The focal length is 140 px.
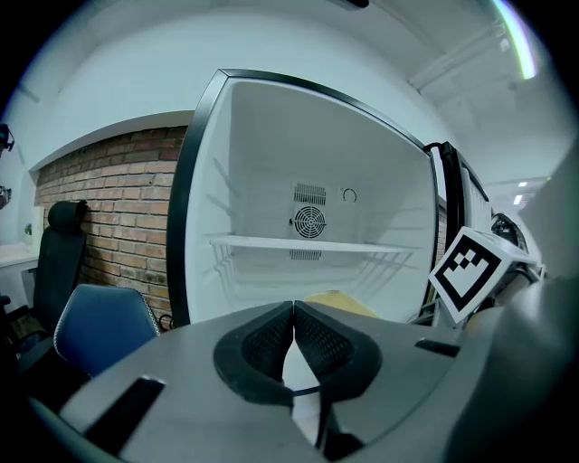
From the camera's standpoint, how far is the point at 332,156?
0.895 feet

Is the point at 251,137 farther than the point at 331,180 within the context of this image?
No

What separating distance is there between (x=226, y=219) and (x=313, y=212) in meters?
0.220

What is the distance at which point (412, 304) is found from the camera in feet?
0.699

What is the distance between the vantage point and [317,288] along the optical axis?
370mm

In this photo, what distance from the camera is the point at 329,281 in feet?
1.240

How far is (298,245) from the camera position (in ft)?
0.603

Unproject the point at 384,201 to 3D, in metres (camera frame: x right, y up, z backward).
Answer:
(0.238, 0.083, -0.313)

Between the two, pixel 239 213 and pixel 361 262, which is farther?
pixel 361 262

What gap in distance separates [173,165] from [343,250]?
2.293 ft

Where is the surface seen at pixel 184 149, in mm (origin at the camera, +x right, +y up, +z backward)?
(-104, 80, -99)

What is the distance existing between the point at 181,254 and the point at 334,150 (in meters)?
0.302

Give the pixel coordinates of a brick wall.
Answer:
(109,200)

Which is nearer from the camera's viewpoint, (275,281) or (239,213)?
(239,213)

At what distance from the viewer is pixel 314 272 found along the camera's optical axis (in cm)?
36.7

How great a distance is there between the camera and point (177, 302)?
0.102 meters

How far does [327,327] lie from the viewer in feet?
0.223

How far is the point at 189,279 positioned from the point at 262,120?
0.778 feet
